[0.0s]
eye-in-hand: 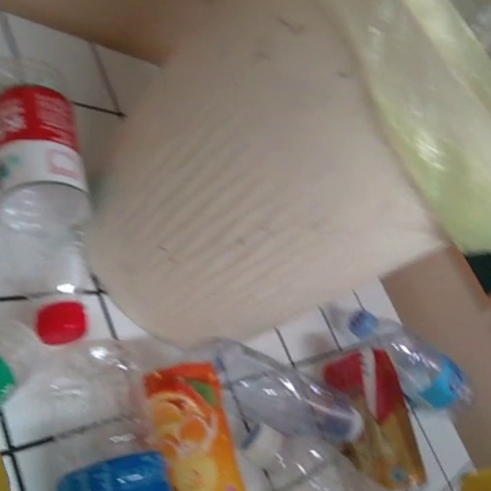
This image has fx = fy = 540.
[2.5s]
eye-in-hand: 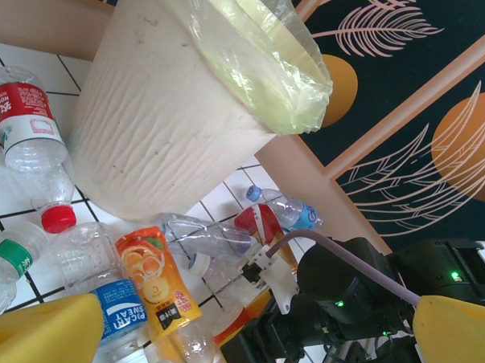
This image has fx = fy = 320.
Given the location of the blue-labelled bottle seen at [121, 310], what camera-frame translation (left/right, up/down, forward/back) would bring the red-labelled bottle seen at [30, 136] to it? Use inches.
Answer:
right by 4.9, down by 6.9, back by 2.0
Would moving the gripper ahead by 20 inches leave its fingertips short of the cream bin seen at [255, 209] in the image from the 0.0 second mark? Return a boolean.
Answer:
false
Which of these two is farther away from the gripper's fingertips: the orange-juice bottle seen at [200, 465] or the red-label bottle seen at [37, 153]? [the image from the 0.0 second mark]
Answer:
red-label bottle
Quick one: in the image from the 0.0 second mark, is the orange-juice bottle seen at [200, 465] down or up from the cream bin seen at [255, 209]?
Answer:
down
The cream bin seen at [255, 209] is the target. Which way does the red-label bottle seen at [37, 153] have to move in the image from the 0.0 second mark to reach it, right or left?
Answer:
right
